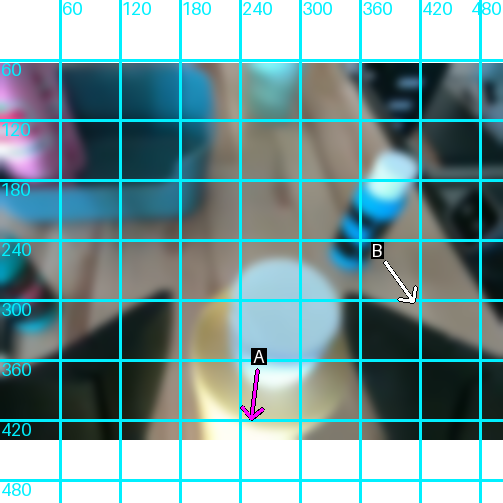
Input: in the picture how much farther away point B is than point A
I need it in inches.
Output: 7.7
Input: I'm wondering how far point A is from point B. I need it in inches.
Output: 9.2
